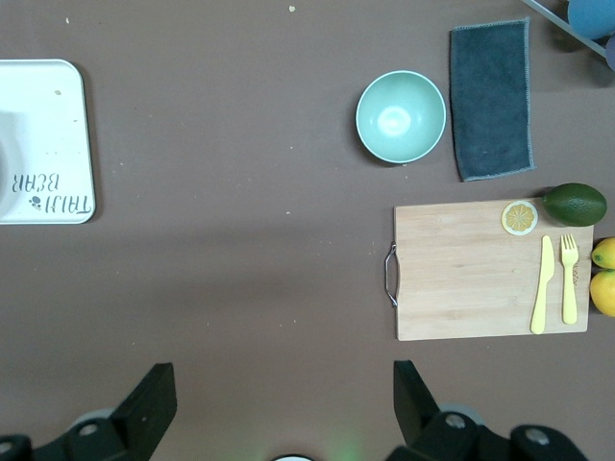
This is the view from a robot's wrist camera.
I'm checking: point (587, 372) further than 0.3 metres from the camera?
yes
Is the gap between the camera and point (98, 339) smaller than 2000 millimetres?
yes
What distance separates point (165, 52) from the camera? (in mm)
593 millimetres
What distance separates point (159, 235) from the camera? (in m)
0.643 metres
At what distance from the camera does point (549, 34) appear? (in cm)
57.8 centimetres
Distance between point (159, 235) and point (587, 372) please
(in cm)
80.0 centimetres
